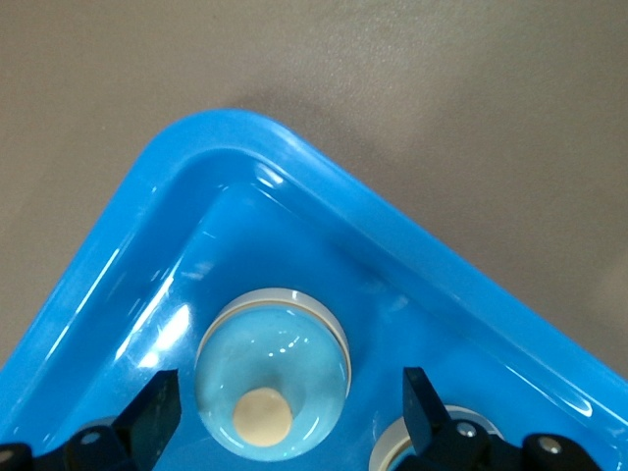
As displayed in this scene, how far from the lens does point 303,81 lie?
15.1cm

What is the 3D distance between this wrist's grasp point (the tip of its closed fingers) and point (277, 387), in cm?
4.3

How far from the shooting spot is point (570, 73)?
150 millimetres

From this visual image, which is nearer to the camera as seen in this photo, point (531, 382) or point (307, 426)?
point (307, 426)

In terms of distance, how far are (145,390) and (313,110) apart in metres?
0.12

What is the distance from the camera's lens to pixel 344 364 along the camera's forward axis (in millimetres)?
141

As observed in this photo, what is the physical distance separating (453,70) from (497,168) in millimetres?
43

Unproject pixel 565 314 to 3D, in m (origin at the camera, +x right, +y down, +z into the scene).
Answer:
(0.109, 0.034, 0.165)

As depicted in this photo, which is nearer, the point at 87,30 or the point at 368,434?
the point at 87,30

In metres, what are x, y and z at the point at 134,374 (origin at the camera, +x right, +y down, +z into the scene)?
(-0.079, 0.060, 0.164)

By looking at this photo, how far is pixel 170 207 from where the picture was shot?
13.0 centimetres

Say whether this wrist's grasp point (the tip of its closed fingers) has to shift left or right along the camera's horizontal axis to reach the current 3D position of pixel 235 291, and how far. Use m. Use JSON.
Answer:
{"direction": "left", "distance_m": 0.023}

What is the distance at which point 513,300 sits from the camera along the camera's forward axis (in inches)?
5.14

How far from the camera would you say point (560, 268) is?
162 mm

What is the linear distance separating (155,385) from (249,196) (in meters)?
0.08

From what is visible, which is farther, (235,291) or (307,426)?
(235,291)

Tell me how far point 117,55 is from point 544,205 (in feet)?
0.61

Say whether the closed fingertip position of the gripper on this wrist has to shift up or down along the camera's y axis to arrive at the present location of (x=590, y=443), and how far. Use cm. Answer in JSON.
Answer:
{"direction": "down", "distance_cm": 3.2}

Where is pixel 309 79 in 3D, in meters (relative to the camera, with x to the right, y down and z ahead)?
(-0.003, -0.063, 0.151)

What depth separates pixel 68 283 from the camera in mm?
124

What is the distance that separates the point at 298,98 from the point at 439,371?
0.13 m

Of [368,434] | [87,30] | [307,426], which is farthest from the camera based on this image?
[368,434]

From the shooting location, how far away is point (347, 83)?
0.15 metres

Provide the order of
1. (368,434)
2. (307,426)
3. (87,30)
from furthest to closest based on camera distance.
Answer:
(368,434)
(87,30)
(307,426)

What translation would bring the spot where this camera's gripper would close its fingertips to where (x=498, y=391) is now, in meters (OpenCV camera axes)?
(0.092, 0.008, 0.003)

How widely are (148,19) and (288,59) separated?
0.06 m

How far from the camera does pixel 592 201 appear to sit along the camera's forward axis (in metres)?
0.16
